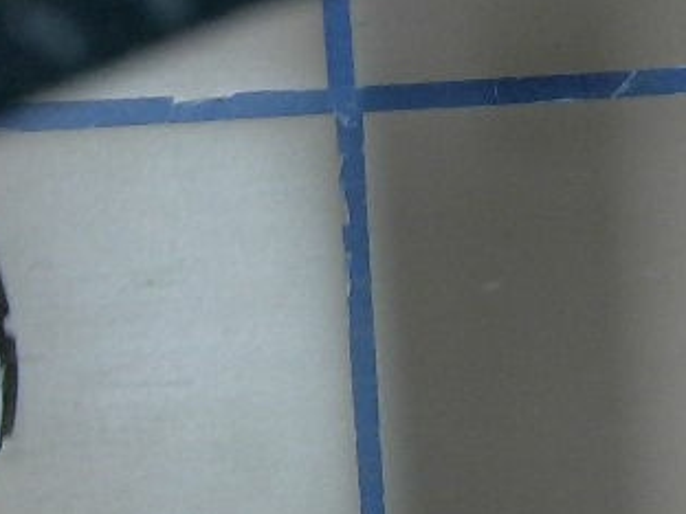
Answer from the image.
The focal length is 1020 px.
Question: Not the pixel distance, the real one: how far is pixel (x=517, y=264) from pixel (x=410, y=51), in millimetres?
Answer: roughly 92 mm

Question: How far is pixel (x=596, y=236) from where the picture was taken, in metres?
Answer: It's 0.385 m away.

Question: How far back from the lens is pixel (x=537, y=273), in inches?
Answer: Estimated at 15.4 in.

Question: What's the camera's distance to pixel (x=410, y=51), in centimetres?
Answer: About 37.1 cm from the camera.

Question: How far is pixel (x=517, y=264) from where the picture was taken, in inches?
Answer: Looks like 15.4 in.

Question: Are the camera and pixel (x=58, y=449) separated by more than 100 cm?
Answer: no

